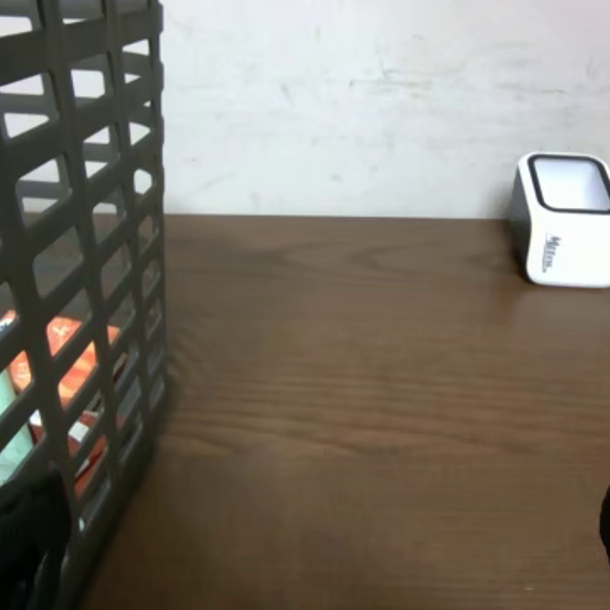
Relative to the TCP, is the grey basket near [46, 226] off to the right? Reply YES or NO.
NO.

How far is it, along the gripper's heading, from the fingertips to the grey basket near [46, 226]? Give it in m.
0.084 m more.

